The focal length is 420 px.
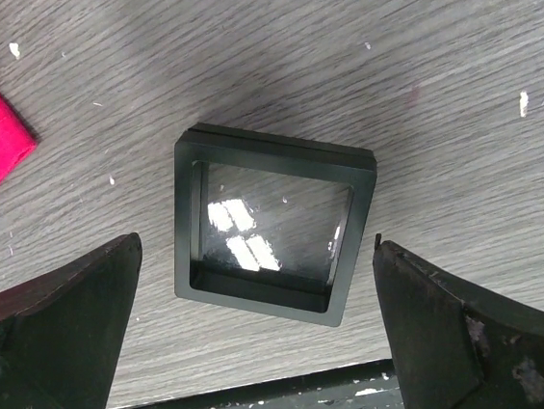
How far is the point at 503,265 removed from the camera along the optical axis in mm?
164

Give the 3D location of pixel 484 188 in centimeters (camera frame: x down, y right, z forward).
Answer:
(-0.6, 7.7, 15.2)

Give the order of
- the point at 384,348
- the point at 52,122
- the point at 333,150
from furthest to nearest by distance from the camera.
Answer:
the point at 384,348
the point at 52,122
the point at 333,150

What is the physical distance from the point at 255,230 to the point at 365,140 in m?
0.059

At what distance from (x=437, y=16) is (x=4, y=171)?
180 mm

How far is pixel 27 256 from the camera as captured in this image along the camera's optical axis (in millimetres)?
208

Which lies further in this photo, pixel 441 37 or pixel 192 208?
pixel 192 208

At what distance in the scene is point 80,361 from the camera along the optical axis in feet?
0.337

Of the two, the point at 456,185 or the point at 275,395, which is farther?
the point at 275,395

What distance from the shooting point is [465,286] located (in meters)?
0.102

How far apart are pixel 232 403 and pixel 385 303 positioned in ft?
0.448

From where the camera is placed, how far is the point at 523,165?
5.73 inches

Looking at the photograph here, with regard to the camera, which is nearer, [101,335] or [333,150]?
[101,335]

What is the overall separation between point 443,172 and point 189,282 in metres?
0.108

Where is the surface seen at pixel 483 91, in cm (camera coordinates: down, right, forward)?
(-3.7, 7.0, 13.7)

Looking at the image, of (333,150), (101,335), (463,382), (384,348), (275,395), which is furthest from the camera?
(275,395)

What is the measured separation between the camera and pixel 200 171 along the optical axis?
0.516ft

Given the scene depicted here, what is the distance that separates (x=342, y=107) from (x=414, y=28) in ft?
0.110

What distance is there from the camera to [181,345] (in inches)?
8.54

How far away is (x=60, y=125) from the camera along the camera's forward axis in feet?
0.562

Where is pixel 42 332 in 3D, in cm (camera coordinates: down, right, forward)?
(2.6, -4.7, 8.5)

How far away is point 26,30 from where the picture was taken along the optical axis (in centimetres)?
15.5

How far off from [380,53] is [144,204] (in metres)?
0.113
